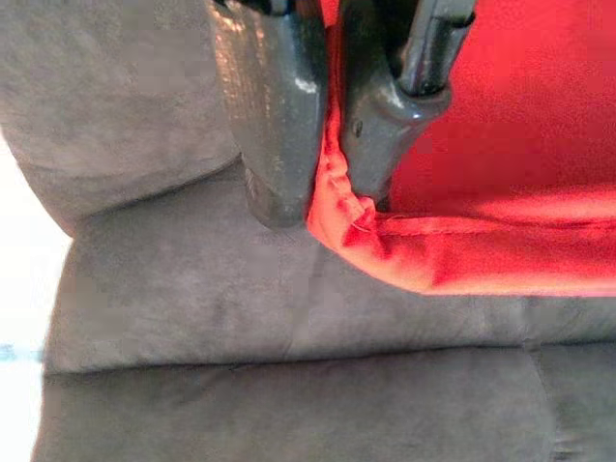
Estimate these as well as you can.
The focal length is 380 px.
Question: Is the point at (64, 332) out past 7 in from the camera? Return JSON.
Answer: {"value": true}

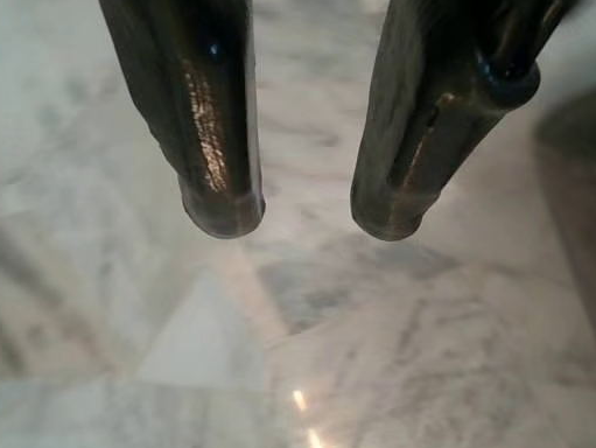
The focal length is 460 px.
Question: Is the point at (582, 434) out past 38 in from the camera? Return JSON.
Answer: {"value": false}

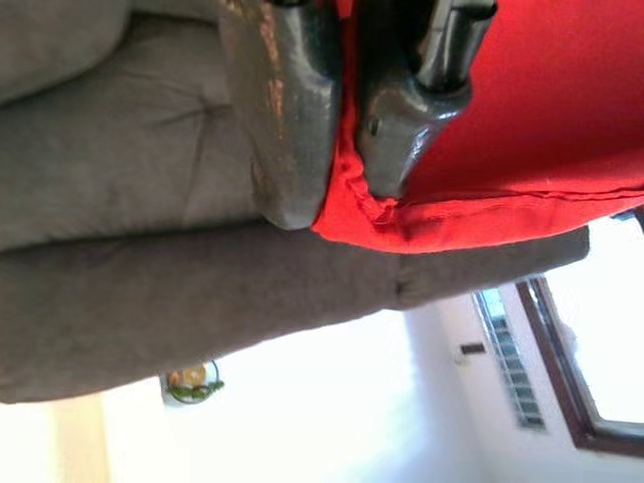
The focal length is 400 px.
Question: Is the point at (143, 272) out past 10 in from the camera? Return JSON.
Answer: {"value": true}

